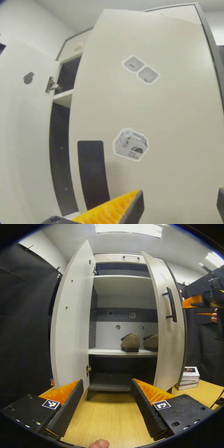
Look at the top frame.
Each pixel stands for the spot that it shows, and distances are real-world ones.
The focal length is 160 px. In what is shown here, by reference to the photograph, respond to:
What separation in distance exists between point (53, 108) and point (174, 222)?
0.500 meters

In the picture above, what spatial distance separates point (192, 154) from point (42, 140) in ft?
1.381

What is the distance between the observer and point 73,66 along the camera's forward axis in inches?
23.61

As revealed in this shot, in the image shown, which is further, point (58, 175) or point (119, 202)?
point (58, 175)

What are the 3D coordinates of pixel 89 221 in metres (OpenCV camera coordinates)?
(-0.027, 0.086, 0.090)

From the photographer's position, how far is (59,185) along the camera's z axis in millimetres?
452

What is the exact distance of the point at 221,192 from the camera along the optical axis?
0.100 meters

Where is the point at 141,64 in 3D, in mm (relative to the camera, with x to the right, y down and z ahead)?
(50, -104, 291)

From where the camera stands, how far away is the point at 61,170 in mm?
483

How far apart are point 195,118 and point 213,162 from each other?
0.092 meters

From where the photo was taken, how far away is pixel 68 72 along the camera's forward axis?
0.594 metres

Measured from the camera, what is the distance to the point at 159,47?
298 millimetres

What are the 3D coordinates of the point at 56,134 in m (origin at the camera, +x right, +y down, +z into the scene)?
(-0.195, 0.077, 0.511)

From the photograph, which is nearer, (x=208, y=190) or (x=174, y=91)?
(x=208, y=190)

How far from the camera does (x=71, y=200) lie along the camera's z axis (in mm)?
466

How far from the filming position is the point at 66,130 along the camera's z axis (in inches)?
22.01

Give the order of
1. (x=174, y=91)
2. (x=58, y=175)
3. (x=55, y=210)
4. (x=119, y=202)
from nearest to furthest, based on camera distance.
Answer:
(x=119, y=202) → (x=174, y=91) → (x=55, y=210) → (x=58, y=175)

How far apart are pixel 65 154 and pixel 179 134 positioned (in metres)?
0.422

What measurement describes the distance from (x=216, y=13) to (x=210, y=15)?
4.34 inches

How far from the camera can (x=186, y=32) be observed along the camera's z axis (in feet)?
1.000

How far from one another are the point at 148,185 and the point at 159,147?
0.247 ft

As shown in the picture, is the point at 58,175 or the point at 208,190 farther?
the point at 58,175

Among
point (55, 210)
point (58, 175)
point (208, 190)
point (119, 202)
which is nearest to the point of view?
point (119, 202)
